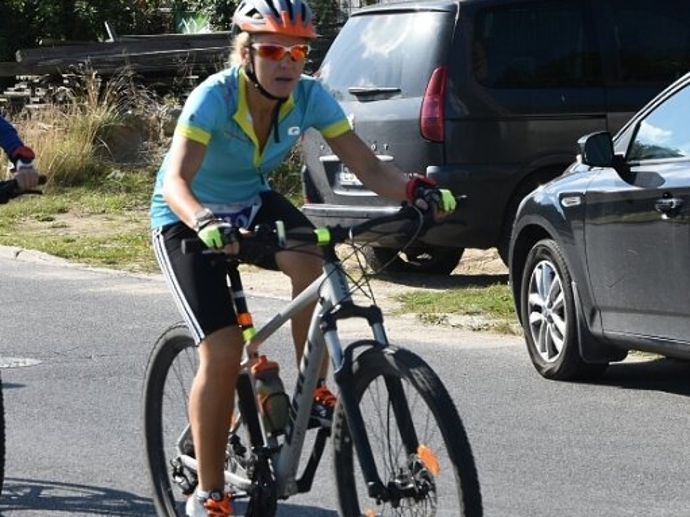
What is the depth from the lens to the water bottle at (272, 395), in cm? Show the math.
Edges: (261, 354), (281, 434)
Physical size parallel to the image plane ≈ 23.3 cm
Size in pixels = sqrt((281 - 261)^2 + (434 - 354)^2) = 82 px
Focal length ≈ 3530 px
Distance = focal length * physical size / size in pixels = 3530 * 23.3 / 82 = 1003.0 cm
